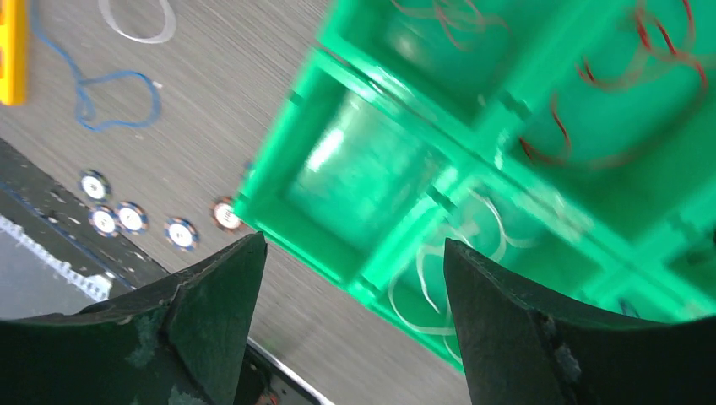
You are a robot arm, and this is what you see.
Work out how far the green bins near (x=397, y=110) is from the camera's viewpoint.
Answer: 0.224 m.
From this vantage point, how far off is point (x=635, y=62)?
Answer: 0.250 m.
Is point (x=503, y=314) out past 0.2 m from the camera?
Answer: No.
